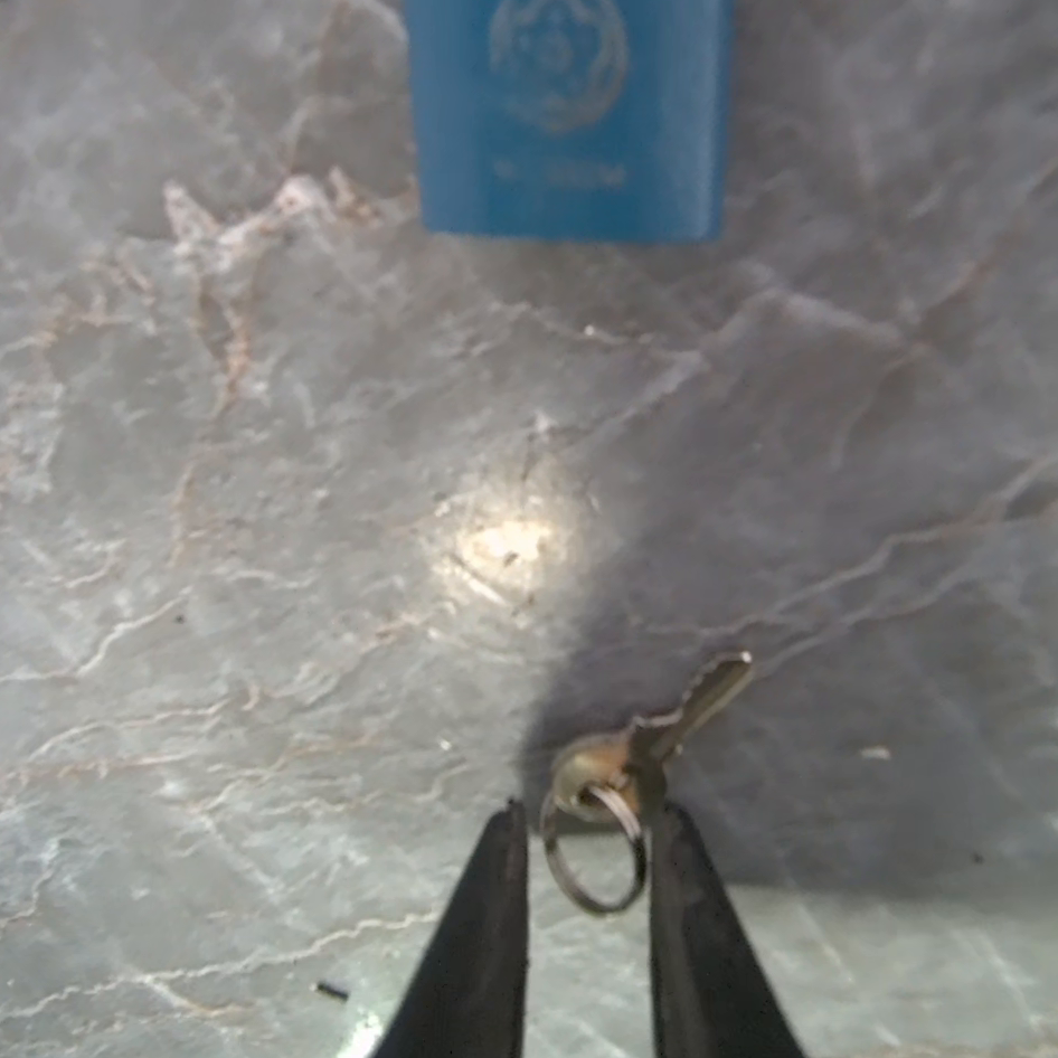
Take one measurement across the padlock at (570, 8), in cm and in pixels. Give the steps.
Real size ≈ 2.4 cm
Endpoints: (404, 8), (730, 8)
Size in pixels = 730 − 404 = 326 px
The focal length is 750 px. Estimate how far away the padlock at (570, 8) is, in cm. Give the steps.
Distance = focal length × real size ÷ size in pixels = 750 × 2.4 ÷ 326 = 5.5 cm
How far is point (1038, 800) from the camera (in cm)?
8.1
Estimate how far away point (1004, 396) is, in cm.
6.6
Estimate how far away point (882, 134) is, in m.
0.06
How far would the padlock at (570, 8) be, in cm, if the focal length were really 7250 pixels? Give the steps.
Distance = focal length × real size ÷ size in pixels = 7250 × 2.4 ÷ 326 = 53.4 cm
